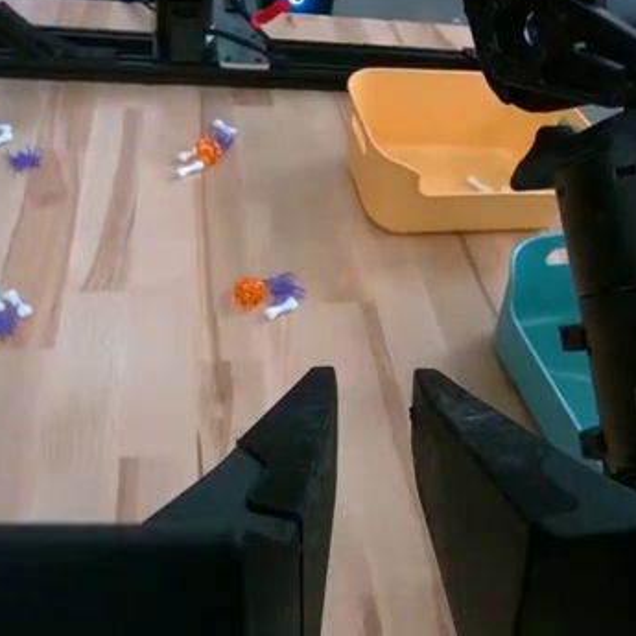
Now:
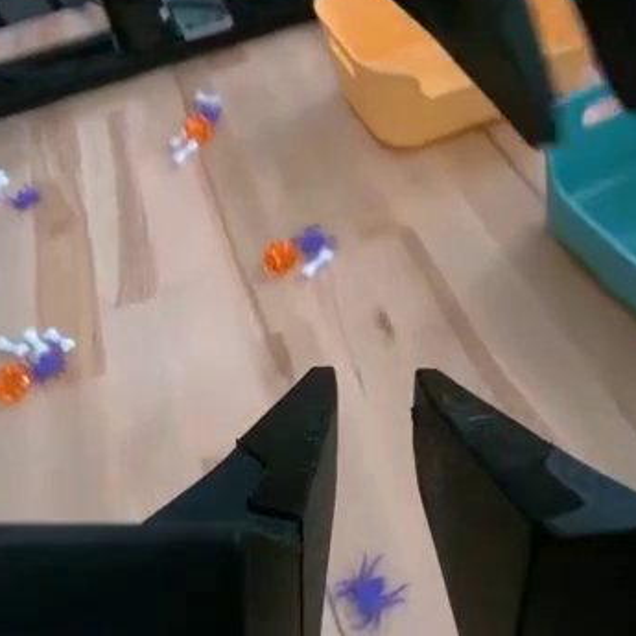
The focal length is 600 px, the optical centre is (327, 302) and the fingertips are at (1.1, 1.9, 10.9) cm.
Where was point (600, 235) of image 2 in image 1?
[534, 360]
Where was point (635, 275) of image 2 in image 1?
[553, 403]
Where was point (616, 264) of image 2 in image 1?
[541, 390]
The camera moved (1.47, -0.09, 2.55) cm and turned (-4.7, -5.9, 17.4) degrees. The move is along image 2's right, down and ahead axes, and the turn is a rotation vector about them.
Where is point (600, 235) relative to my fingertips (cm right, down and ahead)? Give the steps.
Match in image 1: (534, 360)
Lens distortion: small
Corrected for the turn = (534, 360) rotated by (4.7, 5.9, -17.4) degrees = (606, 236)
Shift in x = 606 - 600 = 6 px, too small to triangulate
Depth by eye ≈ 32.5 cm
Right of the camera = (x - centre x) · depth / focal length = (600 - 327) · 32.5 / 600 = 14.8 cm
Down from the camera = (y - centre y) · depth / focal length = (235 - 302) · 32.5 / 600 = -3.6 cm
Offset = (right, down, depth) - fingertips = (14.8, -3.6, 32.5) - (1.1, 1.9, 10.9) = (13.7, -5.5, 21.6) cm
Between the fingers? no
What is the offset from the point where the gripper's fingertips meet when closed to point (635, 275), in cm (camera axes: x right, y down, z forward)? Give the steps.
Match in image 1: (553, 403)
Lens distortion: small
Corrected for the turn = (553, 403) rotated by (4.7, 5.9, -17.4) degrees = (638, 273)
Shift in x = 638 - 635 = 3 px, too small to triangulate
Depth by eye ≈ 31.5 cm
Right of the camera = (x - centre x) · depth / focal length = (635 - 327) · 31.5 / 600 = 16.2 cm
Down from the camera = (y - centre y) · depth / focal length = (275 - 302) · 31.5 / 600 = -1.4 cm
Offset = (right, down, depth) - fingertips = (16.2, -1.4, 31.5) - (1.1, 1.9, 10.9) = (15.1, -3.3, 20.6) cm
Between the fingers? no
